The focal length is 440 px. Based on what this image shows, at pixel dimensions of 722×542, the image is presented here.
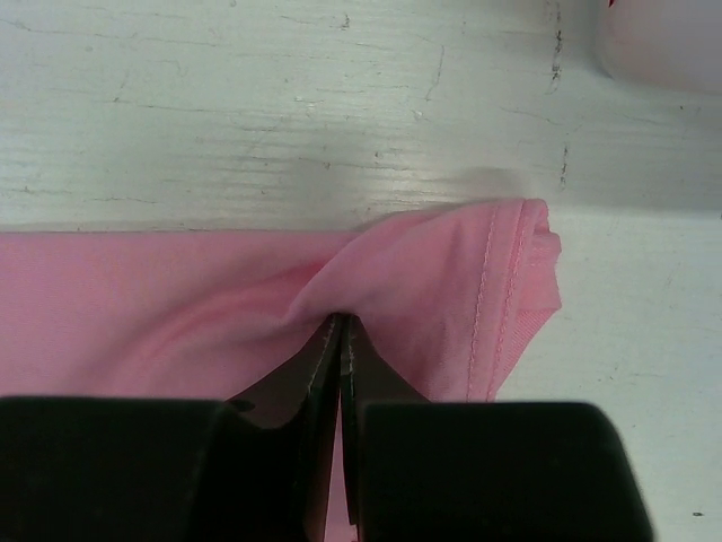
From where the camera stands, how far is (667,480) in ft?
0.575

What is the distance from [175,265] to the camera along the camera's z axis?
0.469ft

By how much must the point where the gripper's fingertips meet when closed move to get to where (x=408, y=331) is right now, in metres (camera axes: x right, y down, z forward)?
(0.022, 0.002, 0.000)

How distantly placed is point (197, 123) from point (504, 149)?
99 millimetres

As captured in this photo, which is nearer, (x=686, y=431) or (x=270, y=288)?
(x=270, y=288)

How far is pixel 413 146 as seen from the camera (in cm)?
14.3

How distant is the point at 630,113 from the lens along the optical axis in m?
0.145

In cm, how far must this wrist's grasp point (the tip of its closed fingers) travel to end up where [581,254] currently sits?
8.7

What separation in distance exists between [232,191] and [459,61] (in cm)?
8.3

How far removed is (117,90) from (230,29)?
39 mm

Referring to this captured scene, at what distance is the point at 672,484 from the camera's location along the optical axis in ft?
0.577

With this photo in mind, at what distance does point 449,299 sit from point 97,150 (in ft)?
0.397

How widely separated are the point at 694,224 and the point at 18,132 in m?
0.225

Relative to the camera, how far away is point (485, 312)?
0.146 m

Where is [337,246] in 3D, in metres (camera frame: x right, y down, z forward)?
(-0.008, -0.010, 0.145)

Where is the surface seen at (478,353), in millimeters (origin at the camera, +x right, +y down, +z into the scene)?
(40, 26, 149)

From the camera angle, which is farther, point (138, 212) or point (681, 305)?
point (681, 305)

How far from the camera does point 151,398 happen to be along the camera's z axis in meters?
0.154

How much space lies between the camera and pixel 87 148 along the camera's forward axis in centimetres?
13.6

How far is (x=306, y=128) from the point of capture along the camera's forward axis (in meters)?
0.139

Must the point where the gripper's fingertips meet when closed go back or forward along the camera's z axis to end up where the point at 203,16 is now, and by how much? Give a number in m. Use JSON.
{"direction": "back", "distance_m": 0.019}

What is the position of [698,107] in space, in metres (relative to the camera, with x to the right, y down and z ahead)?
(0.113, -0.057, 0.147)

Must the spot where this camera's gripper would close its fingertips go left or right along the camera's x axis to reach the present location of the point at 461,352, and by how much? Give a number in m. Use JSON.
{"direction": "right", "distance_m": 0.040}

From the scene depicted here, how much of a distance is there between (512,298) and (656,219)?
6.1 centimetres
